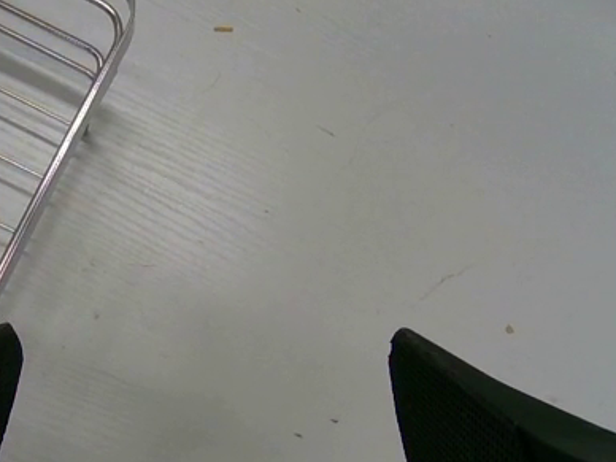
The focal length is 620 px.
Query: How far off is pixel (x=205, y=418) from whoever took this picture in millimeters? Digits only.
Result: 325
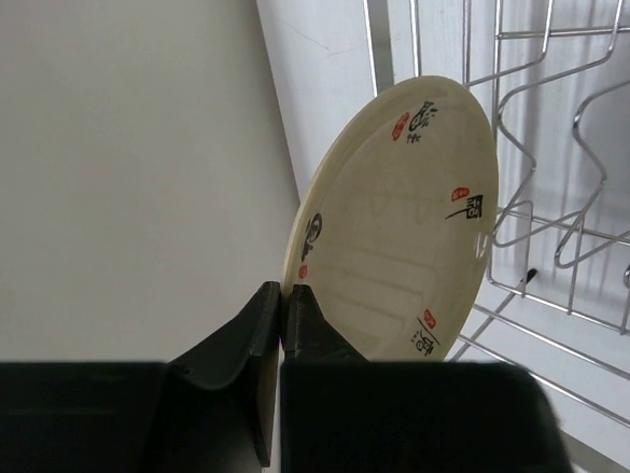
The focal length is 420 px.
Query: How far off is pixel (x=65, y=151) from whoever took this picture in millimeters? Digits only.
Result: 363
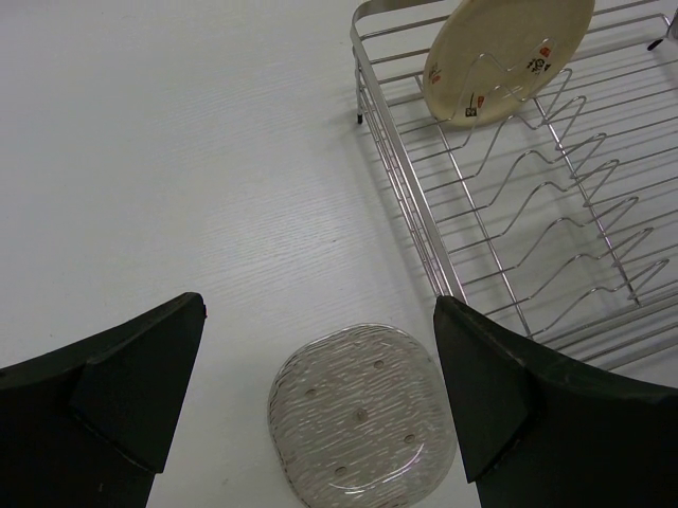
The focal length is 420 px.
Query: How far off is pixel (x=574, y=489) from whoever took this picture in millimeters? Digits only.
Result: 67
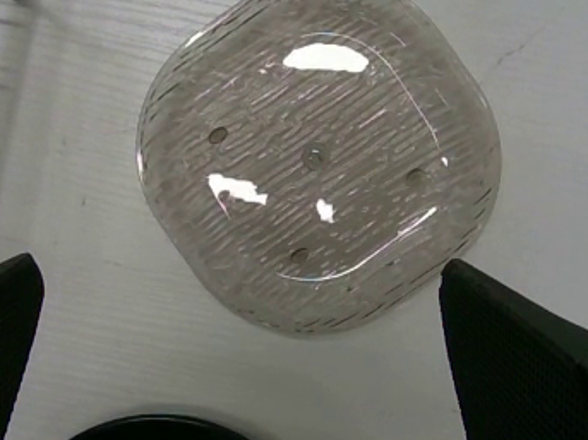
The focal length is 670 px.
Query: How far off is pixel (x=400, y=81) from whoever took this picture in millimeters? Digits only.
Result: 304
